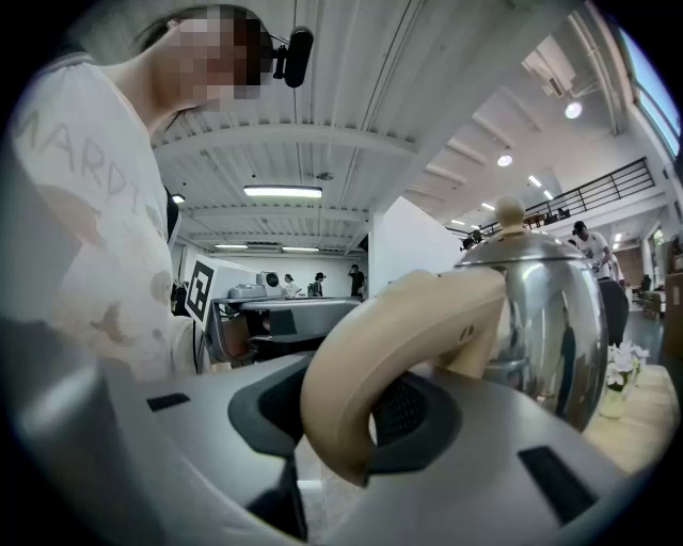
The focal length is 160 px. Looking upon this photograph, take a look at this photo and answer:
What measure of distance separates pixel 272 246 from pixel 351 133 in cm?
421.5

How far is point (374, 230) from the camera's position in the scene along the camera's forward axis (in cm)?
298.9

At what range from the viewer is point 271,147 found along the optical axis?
1583 mm

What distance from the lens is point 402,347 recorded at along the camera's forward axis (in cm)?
7.1

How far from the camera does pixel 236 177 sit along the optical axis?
78.30 inches

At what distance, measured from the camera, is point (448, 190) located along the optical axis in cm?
587.3

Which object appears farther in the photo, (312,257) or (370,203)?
(312,257)

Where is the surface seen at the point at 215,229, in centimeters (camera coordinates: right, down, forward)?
(-363.4, -118.7, 375.3)

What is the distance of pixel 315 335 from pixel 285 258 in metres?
5.445

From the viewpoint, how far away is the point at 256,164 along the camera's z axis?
5.965 ft

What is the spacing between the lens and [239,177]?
1.999m

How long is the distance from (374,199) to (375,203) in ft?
0.255

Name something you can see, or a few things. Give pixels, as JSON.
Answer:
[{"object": "handle", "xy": [374, 342]}]

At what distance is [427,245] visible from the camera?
3.553 meters

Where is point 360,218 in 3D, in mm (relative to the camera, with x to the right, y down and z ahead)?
(328, -1120, 3243)

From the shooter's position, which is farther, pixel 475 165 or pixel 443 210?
pixel 443 210

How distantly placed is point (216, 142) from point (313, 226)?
2.844m

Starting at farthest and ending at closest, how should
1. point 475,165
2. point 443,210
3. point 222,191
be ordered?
1. point 443,210
2. point 475,165
3. point 222,191
